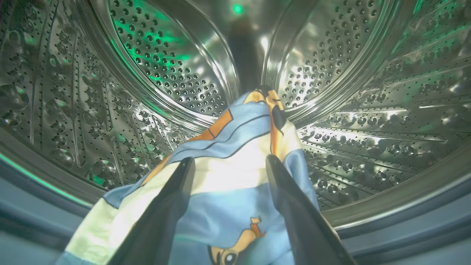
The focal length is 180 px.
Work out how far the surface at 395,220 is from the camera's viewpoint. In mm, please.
~123 millimeters

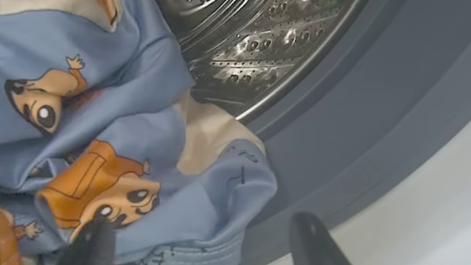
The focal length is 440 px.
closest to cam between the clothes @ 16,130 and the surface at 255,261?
The clothes @ 16,130

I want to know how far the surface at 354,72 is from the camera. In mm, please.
~183 millimeters

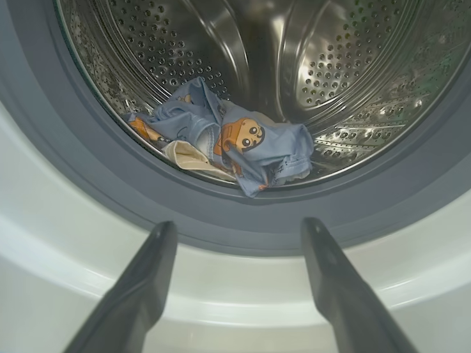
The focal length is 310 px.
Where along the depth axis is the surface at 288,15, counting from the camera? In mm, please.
~441 millimeters

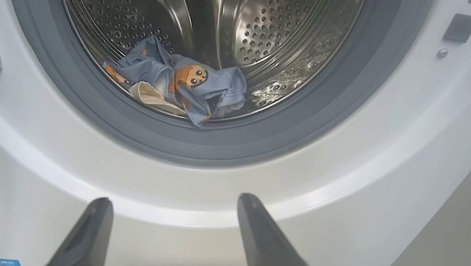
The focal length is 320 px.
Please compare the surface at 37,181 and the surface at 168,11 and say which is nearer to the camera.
The surface at 37,181

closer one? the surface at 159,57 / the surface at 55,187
The surface at 55,187

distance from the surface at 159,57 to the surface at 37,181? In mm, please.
~234 millimeters

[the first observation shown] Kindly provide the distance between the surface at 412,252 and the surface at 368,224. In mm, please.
~30 millimeters

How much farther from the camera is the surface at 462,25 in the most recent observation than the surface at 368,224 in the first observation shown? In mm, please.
151 millimeters

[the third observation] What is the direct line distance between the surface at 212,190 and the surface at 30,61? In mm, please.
~156 millimeters

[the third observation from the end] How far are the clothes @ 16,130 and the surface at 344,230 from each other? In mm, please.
~132 millimeters

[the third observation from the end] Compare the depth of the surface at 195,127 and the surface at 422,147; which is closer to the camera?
The surface at 422,147

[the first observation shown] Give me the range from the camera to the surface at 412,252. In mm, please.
~104 millimeters

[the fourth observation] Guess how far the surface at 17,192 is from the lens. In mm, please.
~281 millimeters

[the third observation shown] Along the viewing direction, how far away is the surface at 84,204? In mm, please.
~212 millimeters

